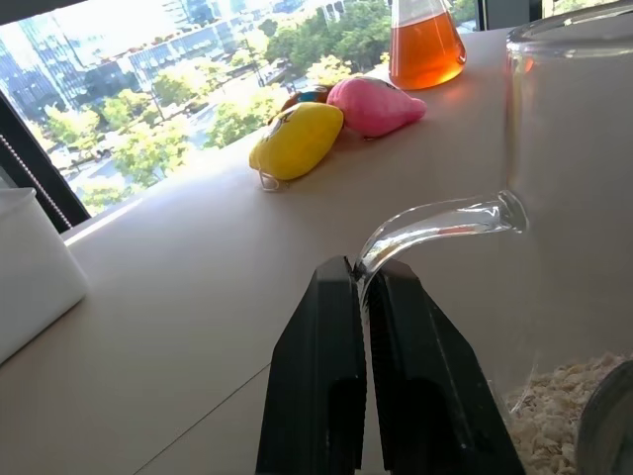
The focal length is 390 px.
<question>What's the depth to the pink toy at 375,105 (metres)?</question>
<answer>about 0.383 m</answer>
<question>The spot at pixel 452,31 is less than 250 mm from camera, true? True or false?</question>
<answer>false</answer>
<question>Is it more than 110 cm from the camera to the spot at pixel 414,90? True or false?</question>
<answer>false</answer>
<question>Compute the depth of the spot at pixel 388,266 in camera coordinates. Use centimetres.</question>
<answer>about 8.4 cm</answer>
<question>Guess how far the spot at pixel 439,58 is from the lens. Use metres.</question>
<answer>about 0.466 m</answer>
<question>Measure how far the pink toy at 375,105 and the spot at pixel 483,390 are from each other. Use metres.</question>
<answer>about 0.358 m</answer>
